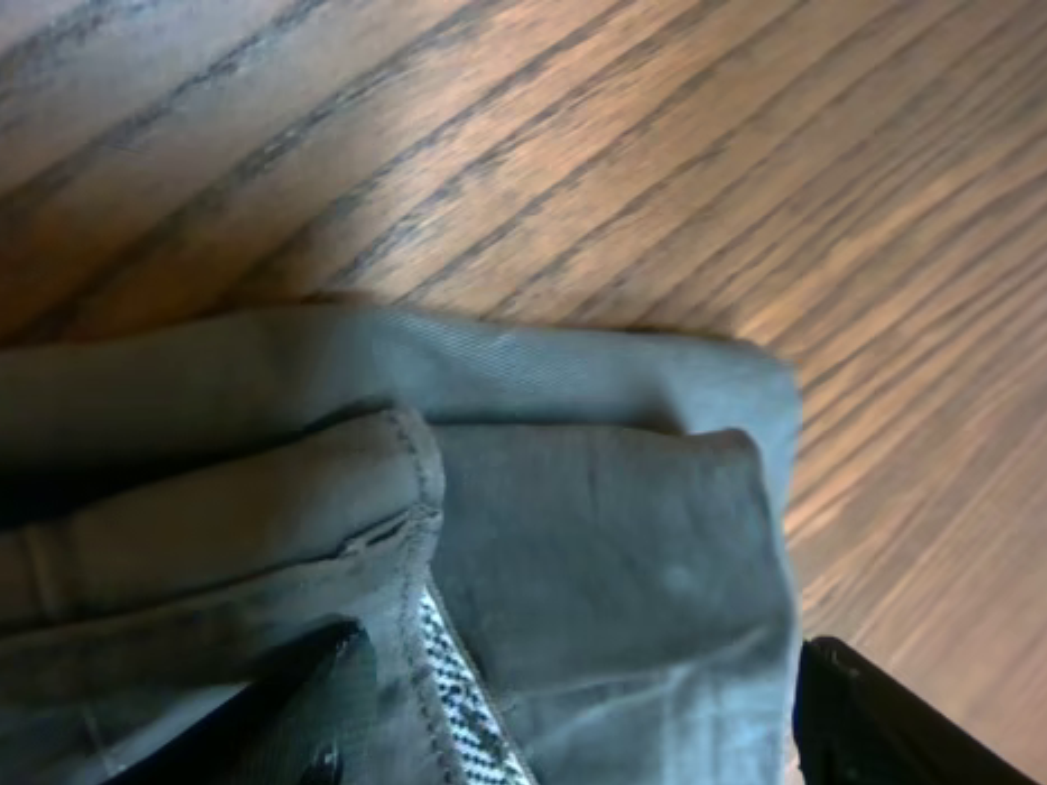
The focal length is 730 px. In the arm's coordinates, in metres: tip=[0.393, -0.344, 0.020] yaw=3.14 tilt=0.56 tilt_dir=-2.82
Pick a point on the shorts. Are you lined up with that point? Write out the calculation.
Shorts: pixel (610, 539)
Spot straight below the gripper: (520, 597)
Gap right in the image ≈ 0.016 m
Gap up in the image ≈ 0.006 m
Image right, in the arm's axes = (cos(yaw), sin(yaw)) = (cos(3.14), sin(3.14)) = (-1.000, 0.002)
Image up, in the arm's axes = (-sin(yaw), cos(yaw)) = (-0.002, -1.000)
Move = gap right · image right + gap up · image up = 0.016 · (-1.000, 0.002) + 0.006 · (-0.002, -1.000) = (-0.016, -0.006) m
Target = tip + move = (0.393, -0.344) + (-0.016, -0.006) = (0.377, -0.350) m
Distance to move = √((-0.016)² + (-0.006)²) = 0.017 m
Lined up (within 0.02 m)? 0.017 < 0.02, so yes
